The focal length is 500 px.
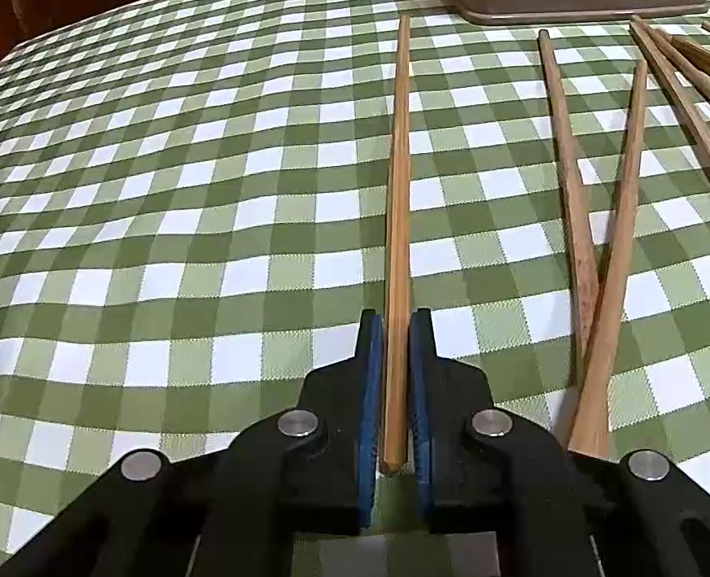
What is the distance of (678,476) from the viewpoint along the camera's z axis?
6.3 centimetres

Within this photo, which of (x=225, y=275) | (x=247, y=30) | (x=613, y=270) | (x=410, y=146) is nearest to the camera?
(x=613, y=270)

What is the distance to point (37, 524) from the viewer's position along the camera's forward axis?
0.107 meters

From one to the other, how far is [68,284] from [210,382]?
0.072 metres

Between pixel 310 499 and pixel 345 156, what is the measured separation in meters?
0.141

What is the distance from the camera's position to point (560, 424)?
0.114 meters

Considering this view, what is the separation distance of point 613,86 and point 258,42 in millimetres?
195

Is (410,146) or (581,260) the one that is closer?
(581,260)

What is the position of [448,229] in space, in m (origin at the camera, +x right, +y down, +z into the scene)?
(0.030, -0.019, 0.157)

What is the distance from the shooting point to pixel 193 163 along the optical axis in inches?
7.77

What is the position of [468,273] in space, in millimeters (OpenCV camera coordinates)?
(33, -4, 145)

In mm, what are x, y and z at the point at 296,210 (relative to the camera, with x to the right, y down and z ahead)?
(-20, -27, 171)

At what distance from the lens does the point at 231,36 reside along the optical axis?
274 millimetres

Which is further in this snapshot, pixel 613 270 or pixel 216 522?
pixel 613 270

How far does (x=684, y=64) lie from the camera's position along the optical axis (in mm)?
193

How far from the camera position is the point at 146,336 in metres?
0.144

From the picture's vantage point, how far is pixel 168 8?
1.079ft

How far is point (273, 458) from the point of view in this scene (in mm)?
76

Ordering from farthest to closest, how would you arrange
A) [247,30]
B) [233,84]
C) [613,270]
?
[247,30]
[233,84]
[613,270]

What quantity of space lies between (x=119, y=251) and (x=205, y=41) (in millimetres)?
176

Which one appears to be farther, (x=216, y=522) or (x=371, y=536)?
(x=371, y=536)

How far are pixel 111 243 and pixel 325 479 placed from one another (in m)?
0.137

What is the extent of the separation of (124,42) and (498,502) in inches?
14.49
